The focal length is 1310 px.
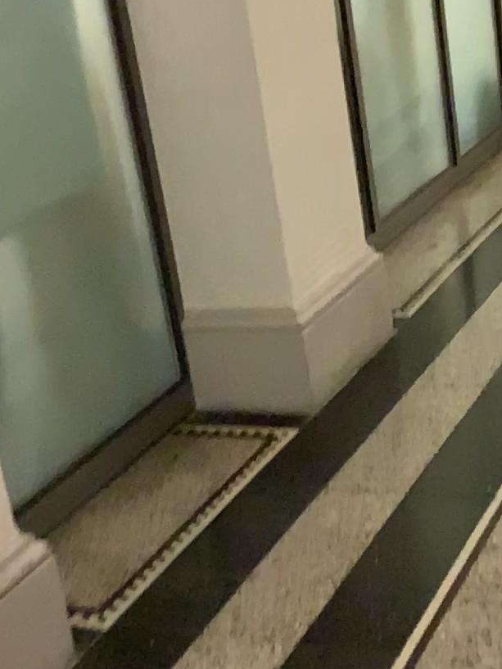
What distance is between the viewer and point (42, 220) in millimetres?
3081

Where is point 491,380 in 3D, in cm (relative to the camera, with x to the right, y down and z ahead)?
(64, 12, 346)

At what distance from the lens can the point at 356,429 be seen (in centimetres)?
335

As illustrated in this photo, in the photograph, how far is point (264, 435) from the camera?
3.41 m

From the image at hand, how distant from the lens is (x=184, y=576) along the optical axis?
2726mm

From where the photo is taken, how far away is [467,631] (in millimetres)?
2357

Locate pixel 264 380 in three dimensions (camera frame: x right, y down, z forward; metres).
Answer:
(0.04, 0.12, 3.49)

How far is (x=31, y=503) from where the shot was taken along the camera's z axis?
3008 mm

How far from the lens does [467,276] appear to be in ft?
14.2

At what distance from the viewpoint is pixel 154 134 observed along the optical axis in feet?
11.1

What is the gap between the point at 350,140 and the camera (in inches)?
164
